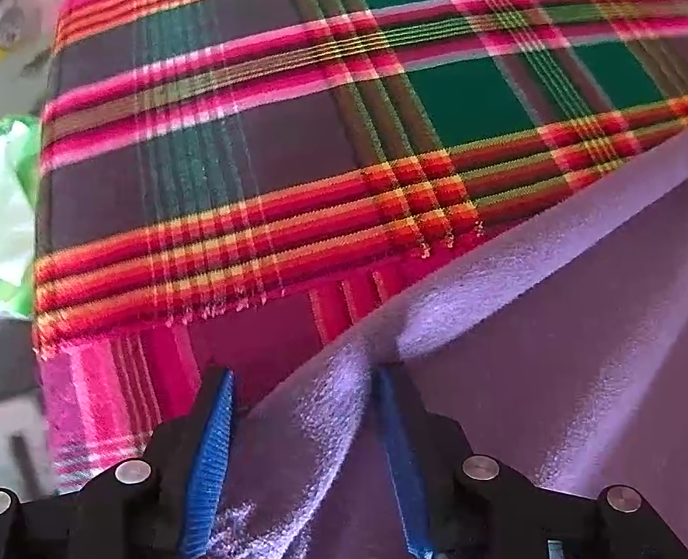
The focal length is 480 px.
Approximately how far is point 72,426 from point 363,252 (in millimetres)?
103

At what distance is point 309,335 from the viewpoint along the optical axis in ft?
0.434

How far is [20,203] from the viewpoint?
23.9cm

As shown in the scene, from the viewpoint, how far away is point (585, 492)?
4.45 inches

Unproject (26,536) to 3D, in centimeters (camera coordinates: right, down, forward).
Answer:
(-5.3, 4.5, 6.0)

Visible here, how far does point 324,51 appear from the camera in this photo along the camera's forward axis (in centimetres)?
16.7

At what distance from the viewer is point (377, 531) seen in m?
0.110

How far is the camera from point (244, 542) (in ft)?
0.334

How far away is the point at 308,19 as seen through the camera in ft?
0.570

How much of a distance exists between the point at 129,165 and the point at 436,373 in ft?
0.398

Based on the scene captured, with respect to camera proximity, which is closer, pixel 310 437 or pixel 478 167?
pixel 310 437

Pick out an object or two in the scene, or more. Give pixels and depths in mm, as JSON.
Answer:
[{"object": "purple fleece garment", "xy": [665, 421], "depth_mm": 118}]

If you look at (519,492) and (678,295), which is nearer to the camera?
(519,492)

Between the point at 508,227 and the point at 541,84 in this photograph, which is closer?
the point at 508,227

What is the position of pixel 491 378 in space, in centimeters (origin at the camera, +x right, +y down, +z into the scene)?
(4.0, 2.7, 12.3)

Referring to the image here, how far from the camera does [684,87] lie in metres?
0.164

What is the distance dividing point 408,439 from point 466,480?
0.66 inches

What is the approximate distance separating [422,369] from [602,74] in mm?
144
